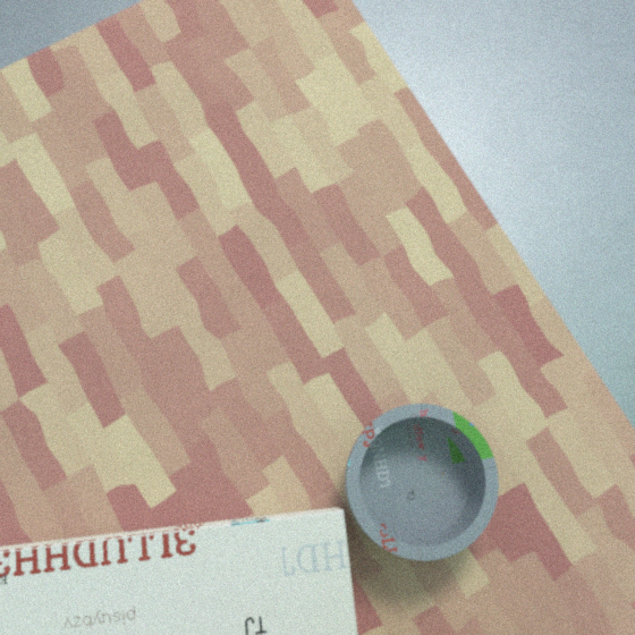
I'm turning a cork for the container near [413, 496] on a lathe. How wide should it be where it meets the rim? 48 mm
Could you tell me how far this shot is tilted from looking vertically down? 12 degrees
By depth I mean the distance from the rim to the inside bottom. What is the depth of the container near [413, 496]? 18 mm
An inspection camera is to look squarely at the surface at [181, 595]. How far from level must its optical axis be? 90 degrees
